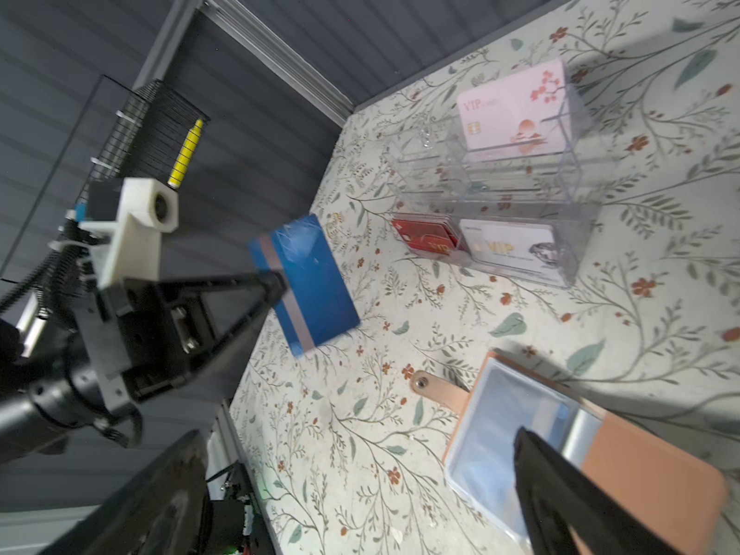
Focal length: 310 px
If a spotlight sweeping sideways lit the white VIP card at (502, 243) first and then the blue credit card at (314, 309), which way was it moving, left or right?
left

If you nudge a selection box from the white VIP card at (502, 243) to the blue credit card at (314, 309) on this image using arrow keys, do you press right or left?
left

